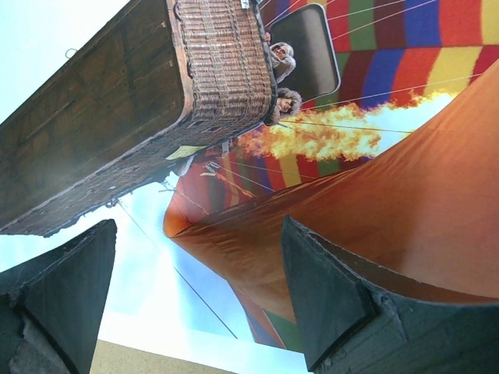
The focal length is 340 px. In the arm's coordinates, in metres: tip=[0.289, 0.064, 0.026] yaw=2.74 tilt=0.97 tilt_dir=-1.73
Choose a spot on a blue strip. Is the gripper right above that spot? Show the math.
Blue strip: at (422, 17)
Spot straight below the gripper: (209, 223)
Error right in the picture ≈ 0.092 m
Error up in the picture ≈ 0.086 m
Picture right, in the arm's axes = (cos(yaw), sin(yaw)) = (cos(2.74), sin(2.74)) = (-0.920, 0.391)
Picture up, in the arm's axes = (-sin(yaw), cos(yaw)) = (-0.391, -0.920)
Move = error right × picture right + error up × picture up = 0.092 × (-0.920, 0.391) + 0.086 × (-0.391, -0.920) = (-0.118, -0.043) m
Goal = tip + move = (0.289, 0.064) + (-0.118, -0.043) = (0.171, 0.021) m
Distance to move = √((-0.118)² + (-0.043)²) = 0.126 m
Lined up (within 0.02 m)? 0.126 ≥ 0.02, so no
